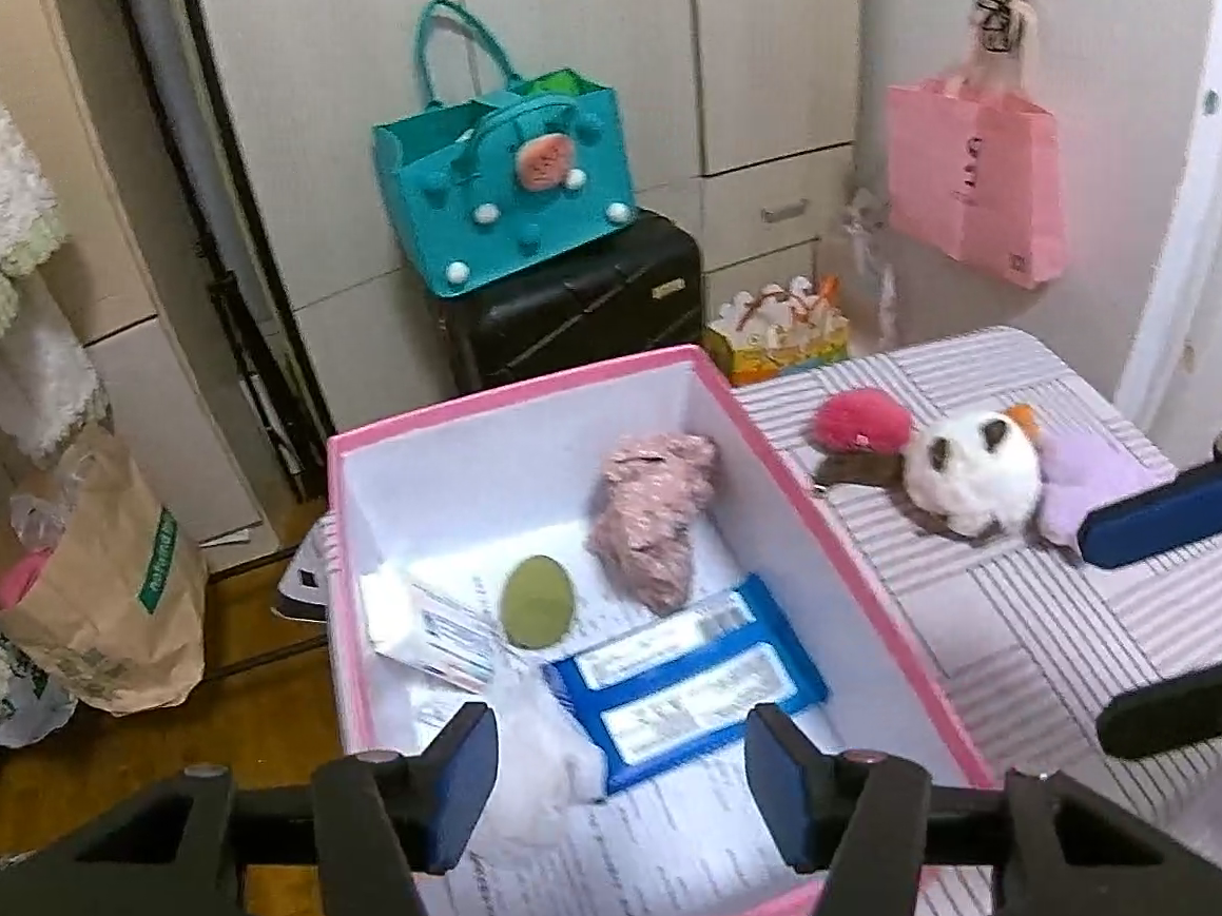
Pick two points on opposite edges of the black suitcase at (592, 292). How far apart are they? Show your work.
True span ≈ 35.9 cm
Edge pixels: (439, 326), (700, 269)
Span in pixels = sqrt((700 - 439)^2 + (326 - 269)^2) = 267 px
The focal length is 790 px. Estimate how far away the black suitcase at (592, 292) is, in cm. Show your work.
Distance = focal length * true span / span in pixels = 790 * 35.9 / 267 = 106.2 cm
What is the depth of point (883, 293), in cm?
131.7
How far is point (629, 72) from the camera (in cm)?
100.6
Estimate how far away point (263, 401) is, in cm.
131.9
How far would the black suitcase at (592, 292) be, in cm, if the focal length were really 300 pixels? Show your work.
Distance = focal length * true span / span in pixels = 300 * 35.9 / 267 = 40.3 cm
